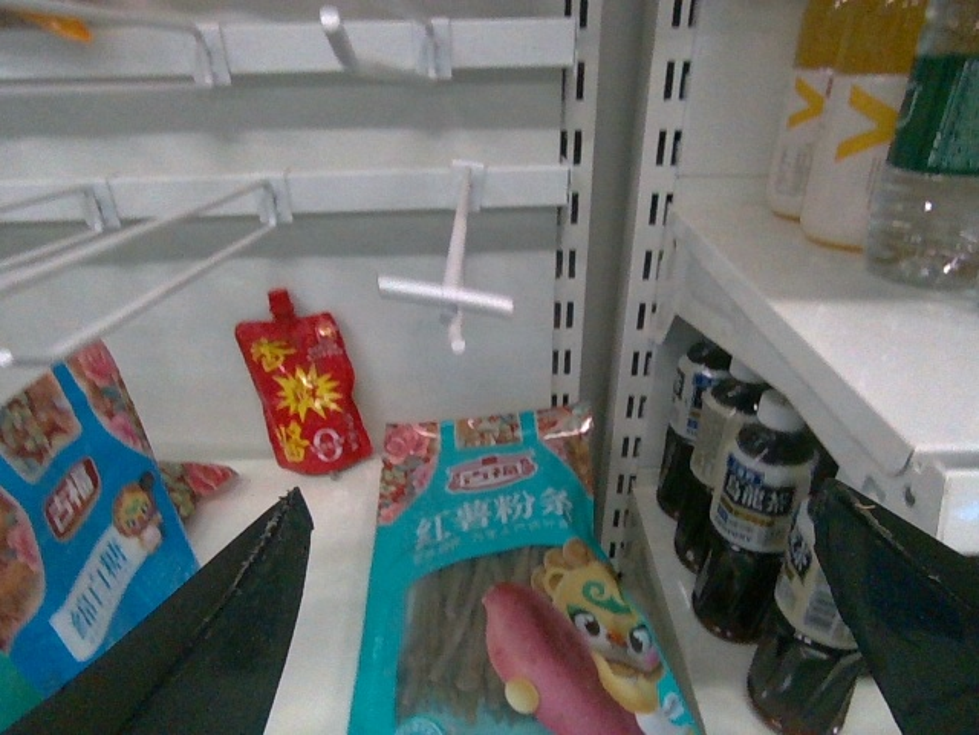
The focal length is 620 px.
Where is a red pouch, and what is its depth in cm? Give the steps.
Position in the image: (302, 392)
Endpoints: (273, 292), (333, 472)
Span in the image = sqrt((333 - 273)**2 + (472 - 292)**2) = 190 px
Actual span ~ 17.4 cm
Distance = focal length * actual span / span in the image = 620 * 17.4 / 190 = 56.8 cm
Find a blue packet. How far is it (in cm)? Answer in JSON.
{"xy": [69, 522], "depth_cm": 30.2}
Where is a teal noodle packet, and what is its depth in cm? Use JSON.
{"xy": [505, 614], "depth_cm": 38.5}
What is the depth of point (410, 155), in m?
0.473
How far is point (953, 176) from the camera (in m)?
0.310
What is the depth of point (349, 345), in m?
0.556
